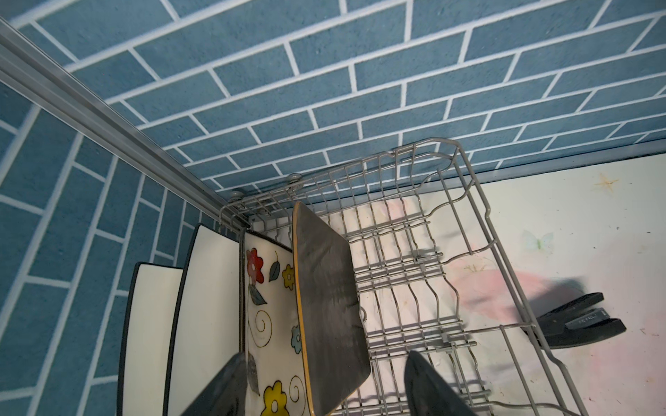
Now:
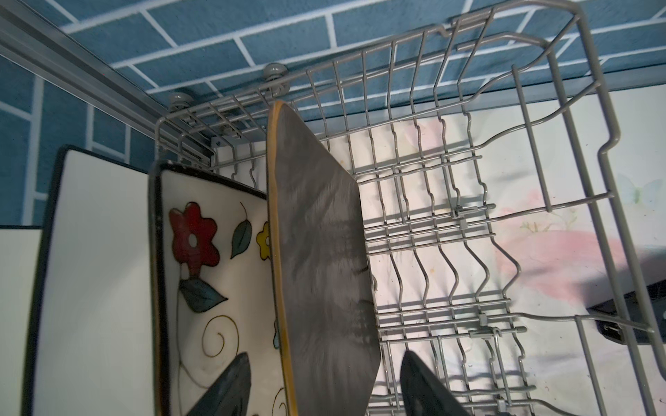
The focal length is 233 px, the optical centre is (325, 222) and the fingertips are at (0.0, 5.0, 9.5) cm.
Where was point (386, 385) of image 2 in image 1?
[377, 398]
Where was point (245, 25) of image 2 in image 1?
[279, 158]
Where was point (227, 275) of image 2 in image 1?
[267, 289]
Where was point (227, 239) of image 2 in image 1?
[267, 270]
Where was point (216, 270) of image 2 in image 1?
[262, 285]
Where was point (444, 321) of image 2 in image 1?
[417, 340]
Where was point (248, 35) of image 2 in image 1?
[280, 162]
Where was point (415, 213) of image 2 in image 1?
[390, 262]
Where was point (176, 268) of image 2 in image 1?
[248, 278]
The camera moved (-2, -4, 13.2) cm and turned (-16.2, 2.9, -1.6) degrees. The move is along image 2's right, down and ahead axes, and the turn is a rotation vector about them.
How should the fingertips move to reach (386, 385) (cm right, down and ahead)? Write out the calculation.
In image 1: (377, 398)
Lens distortion: small
Without the rotation = (377, 398) rotated by (16.2, -2.9, 1.6) degrees = (355, 311)
Shift in y = 311 − 385 = -74 px
Pixels from centre = 311 − 222 = 89 px
Depth = (focal length × move down − pixels from centre × move ahead) ÷ shift = (233 × (-4) − 89 × 13.2) ÷ (-74) = (-932 − 1174.8) ÷ (-74) = -2106.8 ÷ (-74) = 28.5 cm
Right of the camera ≈ 7.4 cm
Down from the camera ≈ 18.7 cm
From the fingertips = (right, down, depth) − fingertips = (7.4, 18.7, 28.5) − (0.0, 5.0, 9.5) = (7.4, 13.7, 19.0) cm
Between the fingers? no
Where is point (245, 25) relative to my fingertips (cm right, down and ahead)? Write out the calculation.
In image 1: (279, 158)
Lens distortion: small, but non-square pixels can throw off triangulation
Estimated depth ≈ 21.5 cm
Right of the camera ≈ -7.4 cm
Down from the camera ≈ -17.0 cm
From the fingertips = (right, down, depth) − fingertips = (-7.4, -17.0, 21.5) − (0.0, 5.0, 9.5) = (-7.4, -22.0, 12.0) cm
Between the fingers? no
